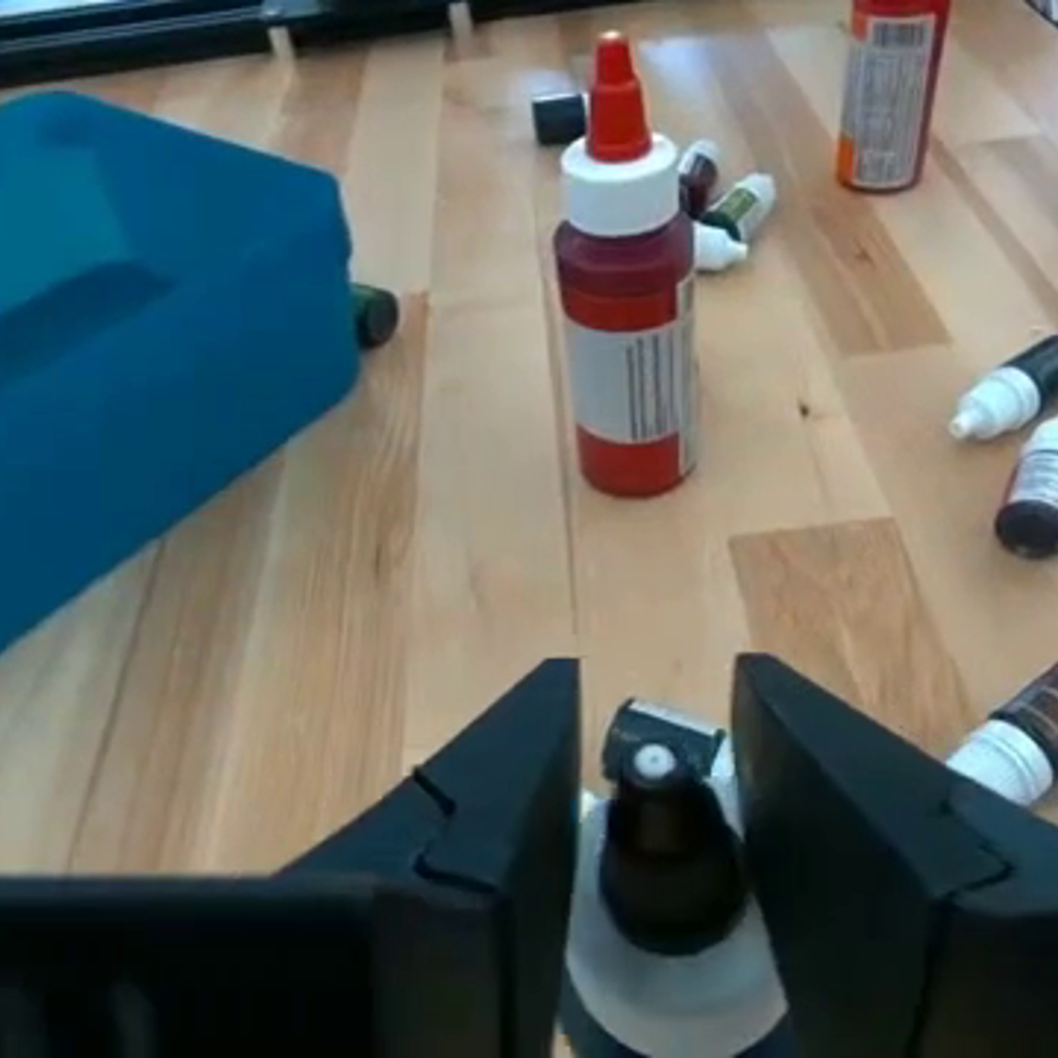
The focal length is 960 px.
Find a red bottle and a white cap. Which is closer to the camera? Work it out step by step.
Red bottle: at (630, 295), depth ≈ 22.6 cm
White cap: at (674, 988), depth ≈ 9.2 cm
Compare the depths: 9.2 < 22.6
Closer to the camera: white cap
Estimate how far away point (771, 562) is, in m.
0.253
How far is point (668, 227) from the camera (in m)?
0.222
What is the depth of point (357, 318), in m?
0.330
